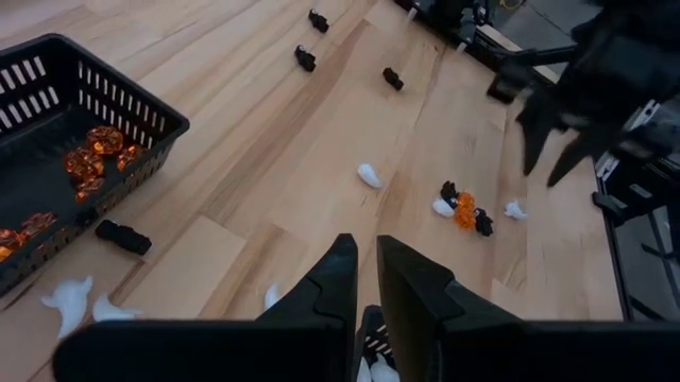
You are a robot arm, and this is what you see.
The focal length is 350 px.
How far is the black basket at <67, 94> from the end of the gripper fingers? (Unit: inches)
11.0 inches
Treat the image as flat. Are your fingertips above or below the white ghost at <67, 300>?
above
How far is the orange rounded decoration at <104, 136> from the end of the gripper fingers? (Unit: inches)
9.7 inches
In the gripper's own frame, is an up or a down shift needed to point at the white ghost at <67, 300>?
down
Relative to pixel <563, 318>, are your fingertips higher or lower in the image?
higher
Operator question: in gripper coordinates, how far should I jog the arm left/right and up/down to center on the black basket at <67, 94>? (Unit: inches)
left 8.6 inches; up 1.5 inches
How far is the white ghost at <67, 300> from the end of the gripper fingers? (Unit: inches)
7.8 inches
